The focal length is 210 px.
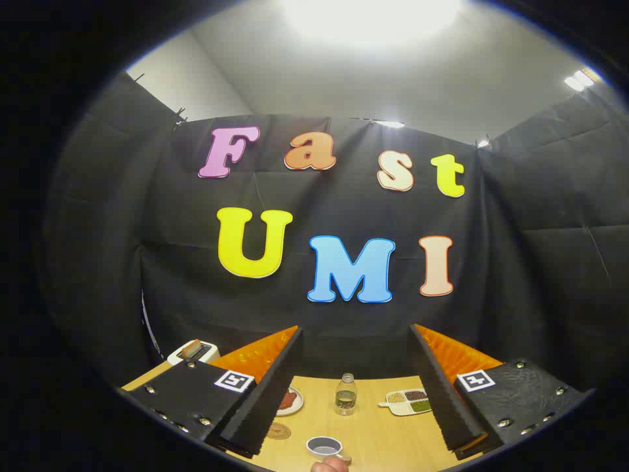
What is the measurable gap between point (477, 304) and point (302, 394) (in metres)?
0.86

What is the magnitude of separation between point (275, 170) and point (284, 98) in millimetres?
1482

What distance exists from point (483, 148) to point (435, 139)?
294 millimetres

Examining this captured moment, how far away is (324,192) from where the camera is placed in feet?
2.80

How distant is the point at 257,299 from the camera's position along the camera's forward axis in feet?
2.56

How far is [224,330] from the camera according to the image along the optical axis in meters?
0.76

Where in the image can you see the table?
[387, 426]

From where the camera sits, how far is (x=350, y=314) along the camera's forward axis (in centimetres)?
76.7

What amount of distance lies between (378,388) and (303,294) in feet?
1.65

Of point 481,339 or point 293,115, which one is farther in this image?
point 293,115

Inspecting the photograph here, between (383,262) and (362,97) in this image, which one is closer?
(383,262)

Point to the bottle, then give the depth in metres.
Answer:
[346, 394], 0.411 metres

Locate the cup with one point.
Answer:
(324, 448)

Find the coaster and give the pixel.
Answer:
[278,431]

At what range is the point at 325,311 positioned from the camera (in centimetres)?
77.1

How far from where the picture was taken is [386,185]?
33.49 inches

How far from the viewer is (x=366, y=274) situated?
0.79 metres

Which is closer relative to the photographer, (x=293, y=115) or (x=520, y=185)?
(x=520, y=185)

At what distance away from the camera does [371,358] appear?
0.73m

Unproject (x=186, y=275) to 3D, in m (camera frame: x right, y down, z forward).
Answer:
(-0.563, 0.178, 0.795)

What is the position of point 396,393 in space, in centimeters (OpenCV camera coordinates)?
(23.7, 61.9, 50.0)
